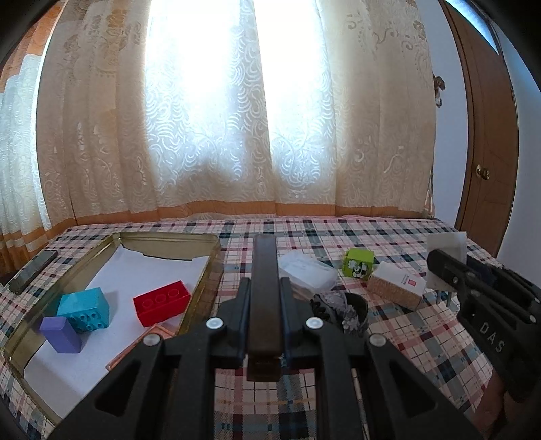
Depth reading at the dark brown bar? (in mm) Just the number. 79
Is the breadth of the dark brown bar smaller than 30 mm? yes
